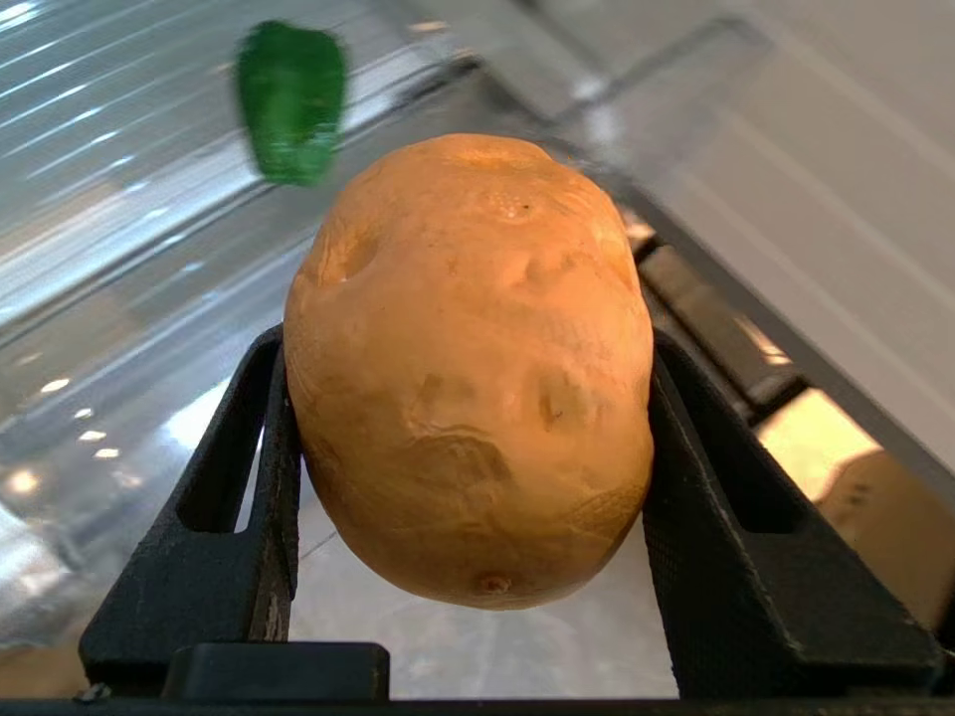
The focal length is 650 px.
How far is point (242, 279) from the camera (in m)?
0.476
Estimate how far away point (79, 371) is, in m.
0.435
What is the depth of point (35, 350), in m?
0.437
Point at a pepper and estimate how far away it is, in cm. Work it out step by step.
Position in the image: (291, 63)
Edges: (239, 99), (342, 107)
Apparent span = √((342 − 239)² + (107 − 99)²) = 103 px
Physical span ≈ 6.1 cm
Depth = focal length × physical span ÷ apparent span = 650 × 6.1 ÷ 103 = 38.5 cm
